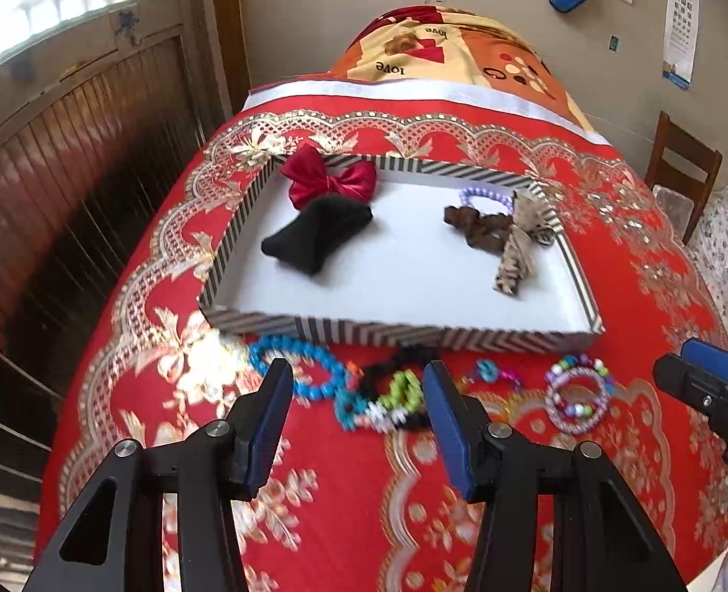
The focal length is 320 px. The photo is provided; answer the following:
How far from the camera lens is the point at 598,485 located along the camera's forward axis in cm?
5.2

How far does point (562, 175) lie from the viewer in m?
0.427

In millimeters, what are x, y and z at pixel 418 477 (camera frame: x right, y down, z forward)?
(37, 121, 190)

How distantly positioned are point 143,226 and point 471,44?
77.9 centimetres

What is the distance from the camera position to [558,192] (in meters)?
0.399

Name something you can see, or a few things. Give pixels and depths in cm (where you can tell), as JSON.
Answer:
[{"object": "striped multicolour bracelet", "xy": [575, 403]}, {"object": "folded orange blanket", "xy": [439, 54], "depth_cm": 47.9}, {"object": "striped-rim white tray", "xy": [403, 335], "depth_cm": 22.5}, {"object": "red bow", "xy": [332, 180], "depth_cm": 33.9}, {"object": "wooden chair", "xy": [685, 159]}, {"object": "leopard ribbon", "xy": [515, 259], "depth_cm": 27.4}]

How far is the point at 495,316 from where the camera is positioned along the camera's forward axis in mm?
265

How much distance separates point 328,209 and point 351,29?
64.8 centimetres

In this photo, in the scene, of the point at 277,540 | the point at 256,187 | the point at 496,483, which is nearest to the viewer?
the point at 496,483

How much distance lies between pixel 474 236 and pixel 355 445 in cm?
22.4

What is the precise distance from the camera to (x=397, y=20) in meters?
0.539

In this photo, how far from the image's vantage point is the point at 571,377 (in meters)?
0.216

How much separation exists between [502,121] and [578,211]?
7.83 inches

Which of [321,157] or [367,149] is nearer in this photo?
[321,157]

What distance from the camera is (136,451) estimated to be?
62mm

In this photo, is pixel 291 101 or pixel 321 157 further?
pixel 291 101

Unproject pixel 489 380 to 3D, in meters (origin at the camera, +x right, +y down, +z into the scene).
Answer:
(0.092, 0.062, 0.220)

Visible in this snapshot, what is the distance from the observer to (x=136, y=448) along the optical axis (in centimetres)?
6.3
